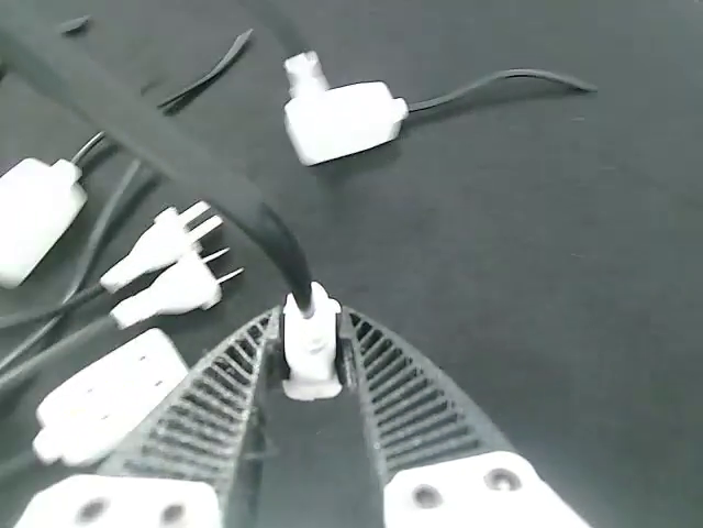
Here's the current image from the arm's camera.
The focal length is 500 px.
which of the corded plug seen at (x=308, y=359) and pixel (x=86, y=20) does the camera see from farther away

Pixel (x=86, y=20)

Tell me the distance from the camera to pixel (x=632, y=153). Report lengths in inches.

11 inches

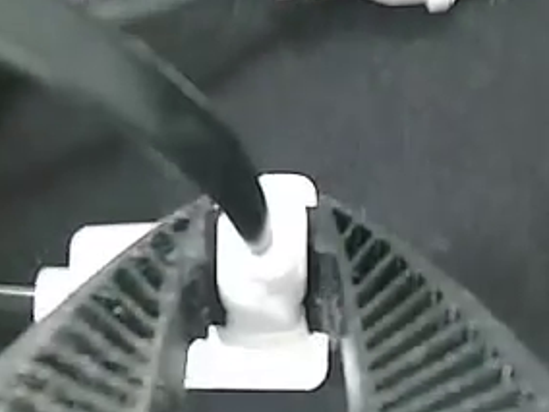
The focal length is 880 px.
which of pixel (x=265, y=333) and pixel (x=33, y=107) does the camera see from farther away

Pixel (x=33, y=107)

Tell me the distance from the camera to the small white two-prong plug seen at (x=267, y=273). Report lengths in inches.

5 inches

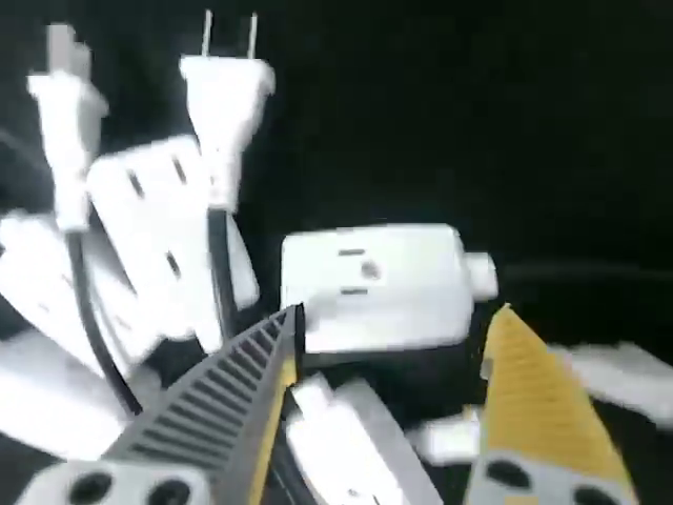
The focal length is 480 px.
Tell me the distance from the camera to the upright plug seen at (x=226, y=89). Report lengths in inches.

5 inches

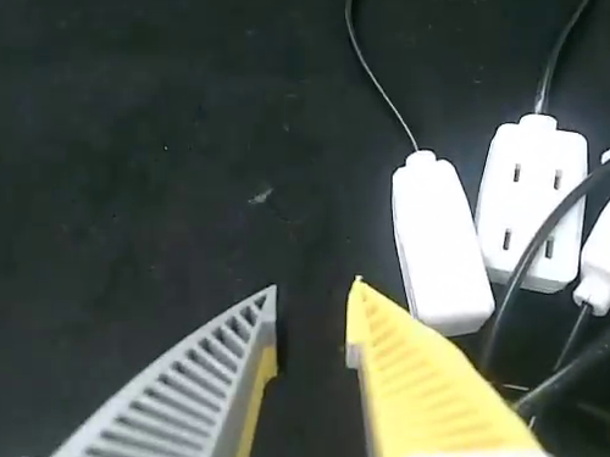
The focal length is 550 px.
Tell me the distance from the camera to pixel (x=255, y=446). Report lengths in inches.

6 inches

